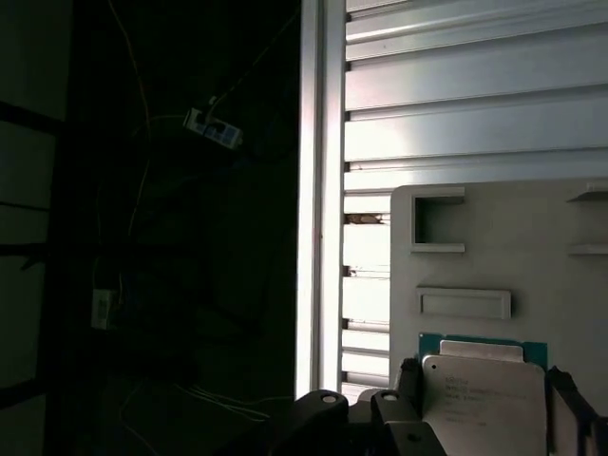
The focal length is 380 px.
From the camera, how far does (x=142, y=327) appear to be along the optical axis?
1.32 meters

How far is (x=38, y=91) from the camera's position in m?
1.32

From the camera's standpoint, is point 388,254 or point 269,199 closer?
point 388,254

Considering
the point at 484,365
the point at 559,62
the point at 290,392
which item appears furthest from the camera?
the point at 290,392

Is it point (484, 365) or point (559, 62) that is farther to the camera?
point (559, 62)

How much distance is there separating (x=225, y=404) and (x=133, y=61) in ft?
4.03

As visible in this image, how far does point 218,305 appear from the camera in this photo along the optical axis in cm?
122.8

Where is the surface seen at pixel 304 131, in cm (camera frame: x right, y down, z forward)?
(0.2, -7.4, 27.0)

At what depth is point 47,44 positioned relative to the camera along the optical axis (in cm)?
135.2

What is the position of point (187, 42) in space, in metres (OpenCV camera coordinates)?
(-0.392, -0.660, 1.277)

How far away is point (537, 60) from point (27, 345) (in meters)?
1.71

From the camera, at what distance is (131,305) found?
52.50 inches

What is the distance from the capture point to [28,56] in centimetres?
129.3

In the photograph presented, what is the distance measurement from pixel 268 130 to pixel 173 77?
41.7 centimetres

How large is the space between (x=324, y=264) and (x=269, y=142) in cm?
94.7

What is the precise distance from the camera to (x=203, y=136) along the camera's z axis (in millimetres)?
1234

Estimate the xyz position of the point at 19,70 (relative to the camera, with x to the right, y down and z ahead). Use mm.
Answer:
(-967, -563, 1274)

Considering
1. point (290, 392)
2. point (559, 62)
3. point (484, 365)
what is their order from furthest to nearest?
point (290, 392) > point (559, 62) > point (484, 365)

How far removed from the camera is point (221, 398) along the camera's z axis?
4.031 feet

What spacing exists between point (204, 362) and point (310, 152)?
1138 millimetres

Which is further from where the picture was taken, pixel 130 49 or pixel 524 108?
pixel 130 49

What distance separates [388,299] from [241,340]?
103.0cm

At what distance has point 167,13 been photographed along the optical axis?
52.10 inches
